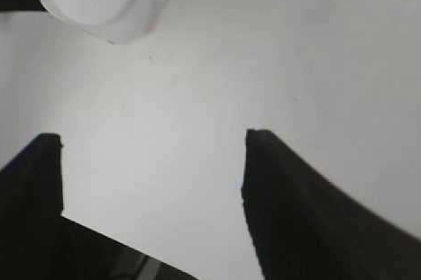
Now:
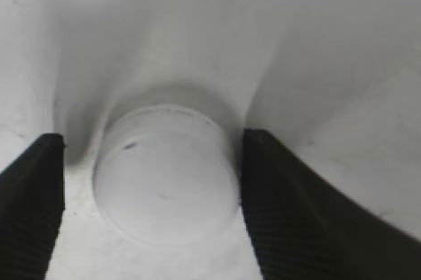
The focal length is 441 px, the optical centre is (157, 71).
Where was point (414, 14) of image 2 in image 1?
out of view
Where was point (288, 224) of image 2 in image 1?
on the gripper
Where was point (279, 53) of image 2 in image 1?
out of view
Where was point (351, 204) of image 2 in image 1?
on the gripper
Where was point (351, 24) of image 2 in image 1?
out of view
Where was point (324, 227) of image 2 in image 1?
on the gripper
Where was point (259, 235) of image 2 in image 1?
on the gripper
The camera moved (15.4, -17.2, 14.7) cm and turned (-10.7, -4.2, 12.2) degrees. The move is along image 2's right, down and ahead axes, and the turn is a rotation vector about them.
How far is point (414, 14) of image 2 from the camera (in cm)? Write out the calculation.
Match in image 1: out of view, so can't triangulate
Estimated depth ≈ 10.0 cm
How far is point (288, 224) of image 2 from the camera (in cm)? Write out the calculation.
Match in image 1: it moves with the camera, so can't triangulate
Estimated depth ≈ 8.8 cm
